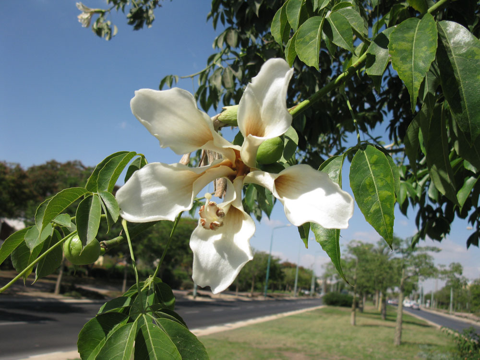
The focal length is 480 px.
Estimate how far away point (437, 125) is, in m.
0.383
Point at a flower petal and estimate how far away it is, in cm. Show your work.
Location: (163, 190)
Edge pixels: (119, 206), (229, 167)
Span in the image = sqrt((229 - 119)^2 + (206 - 167)^2) = 117 px
True span ≈ 6.0 cm
Depth = focal length * true span / span in the image = 480 * 6.0 / 117 = 24.6 cm
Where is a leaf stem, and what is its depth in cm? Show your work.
Location: (133, 261)
Edge pixels: (123, 219), (143, 311)
Span in the image = sqrt((143 - 123)^2 + (311 - 219)^2) = 94 px
True span ≈ 6.0 cm
Depth = focal length * true span / span in the image = 480 * 6.0 / 94 = 30.6 cm
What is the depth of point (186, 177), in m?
0.255
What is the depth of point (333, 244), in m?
0.283
